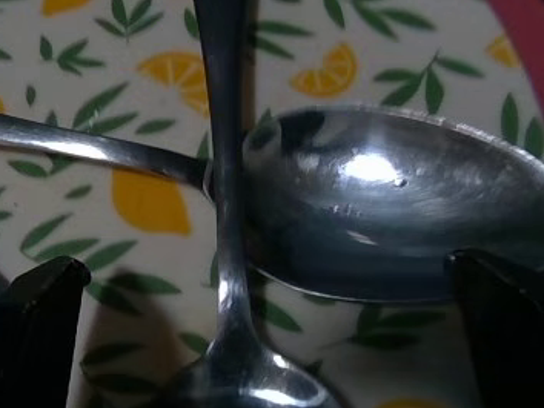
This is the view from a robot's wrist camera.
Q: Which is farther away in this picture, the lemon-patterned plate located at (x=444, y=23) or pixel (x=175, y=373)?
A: lemon-patterned plate located at (x=444, y=23)
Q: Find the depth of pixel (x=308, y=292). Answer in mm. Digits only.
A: 114
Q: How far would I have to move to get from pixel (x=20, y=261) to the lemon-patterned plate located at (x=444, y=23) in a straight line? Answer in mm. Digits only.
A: 108
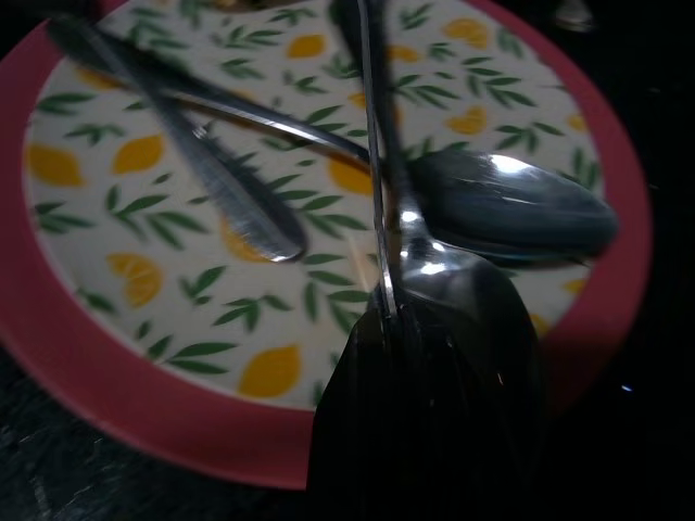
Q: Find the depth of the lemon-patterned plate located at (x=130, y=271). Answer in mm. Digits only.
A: 115
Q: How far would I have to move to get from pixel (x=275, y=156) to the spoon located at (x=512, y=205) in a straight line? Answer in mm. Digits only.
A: 75
